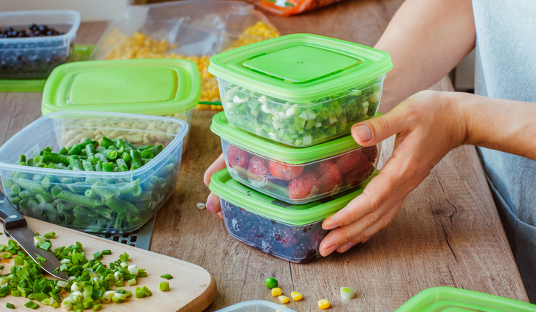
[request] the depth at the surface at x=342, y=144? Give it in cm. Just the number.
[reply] 60.5
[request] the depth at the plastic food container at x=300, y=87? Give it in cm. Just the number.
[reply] 56.6
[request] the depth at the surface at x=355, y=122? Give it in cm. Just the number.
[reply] 61.2
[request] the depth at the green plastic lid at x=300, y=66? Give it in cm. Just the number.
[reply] 60.2
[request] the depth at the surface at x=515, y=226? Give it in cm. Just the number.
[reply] 74.5
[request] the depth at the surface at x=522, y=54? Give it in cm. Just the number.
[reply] 72.6
